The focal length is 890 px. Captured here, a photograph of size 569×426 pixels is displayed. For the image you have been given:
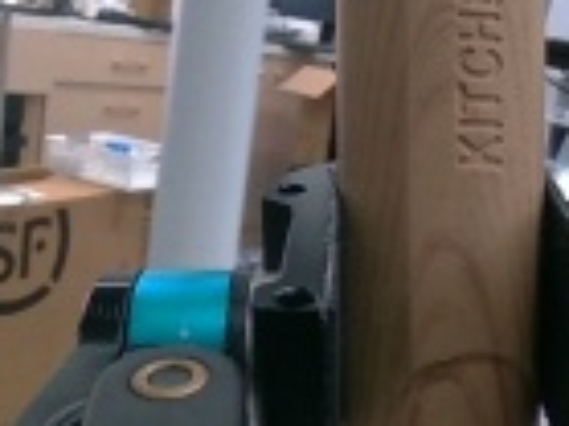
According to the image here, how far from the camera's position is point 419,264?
0.09 meters

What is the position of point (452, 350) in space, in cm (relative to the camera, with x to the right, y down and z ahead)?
(1.7, 1.4, 8.8)

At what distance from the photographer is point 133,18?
3108mm

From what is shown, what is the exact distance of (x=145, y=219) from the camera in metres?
2.12

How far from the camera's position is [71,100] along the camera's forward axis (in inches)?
111.82

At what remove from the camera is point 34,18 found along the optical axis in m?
2.72

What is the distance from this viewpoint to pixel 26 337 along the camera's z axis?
6.135 feet

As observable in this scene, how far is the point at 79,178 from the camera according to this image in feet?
6.85

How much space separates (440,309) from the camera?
88mm

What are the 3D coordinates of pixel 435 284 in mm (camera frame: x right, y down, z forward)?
(15, 7, 88)

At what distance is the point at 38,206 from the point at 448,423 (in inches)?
71.65
